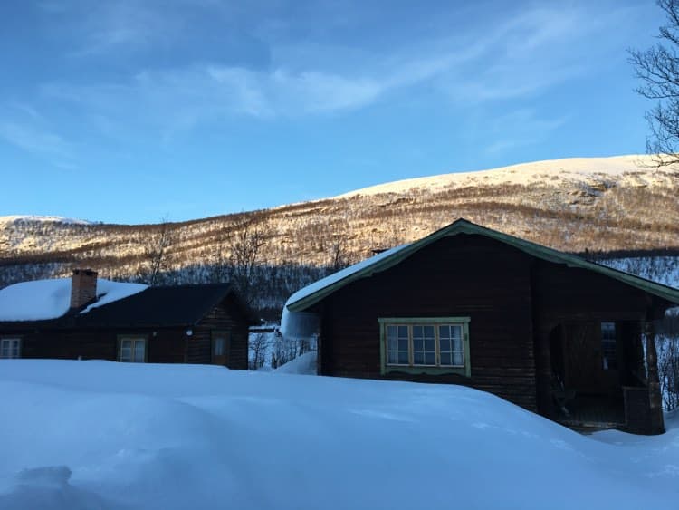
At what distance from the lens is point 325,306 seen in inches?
506

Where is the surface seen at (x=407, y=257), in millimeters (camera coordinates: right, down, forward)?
(1765, 70, 12219)

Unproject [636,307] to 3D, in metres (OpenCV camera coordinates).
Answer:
(6.68, 1.18, 10.62)

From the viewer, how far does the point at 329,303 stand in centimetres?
1286

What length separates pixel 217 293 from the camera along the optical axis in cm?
1997

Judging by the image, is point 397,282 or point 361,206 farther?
point 361,206

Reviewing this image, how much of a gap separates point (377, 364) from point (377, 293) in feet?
5.99

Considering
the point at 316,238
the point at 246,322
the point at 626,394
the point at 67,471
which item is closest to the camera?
the point at 67,471

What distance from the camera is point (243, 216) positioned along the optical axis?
7931cm

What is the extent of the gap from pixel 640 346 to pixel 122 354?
1836 centimetres

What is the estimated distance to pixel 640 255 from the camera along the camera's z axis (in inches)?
1654

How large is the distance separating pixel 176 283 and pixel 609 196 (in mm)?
60568

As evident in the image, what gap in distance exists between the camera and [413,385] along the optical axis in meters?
6.05

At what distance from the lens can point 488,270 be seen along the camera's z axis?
1164 centimetres

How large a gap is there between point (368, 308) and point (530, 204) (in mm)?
60157

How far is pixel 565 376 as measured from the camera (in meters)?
15.9

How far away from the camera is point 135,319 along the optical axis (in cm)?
1895

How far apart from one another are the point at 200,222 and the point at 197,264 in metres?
28.8

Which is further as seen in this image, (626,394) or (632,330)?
(632,330)

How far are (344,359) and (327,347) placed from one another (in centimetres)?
56

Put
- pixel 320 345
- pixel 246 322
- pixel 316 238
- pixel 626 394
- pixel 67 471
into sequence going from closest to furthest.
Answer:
pixel 67 471, pixel 626 394, pixel 320 345, pixel 246 322, pixel 316 238

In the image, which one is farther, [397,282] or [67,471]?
[397,282]

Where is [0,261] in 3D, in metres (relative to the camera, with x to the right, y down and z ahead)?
(-49.21, 0.92, 68.69)
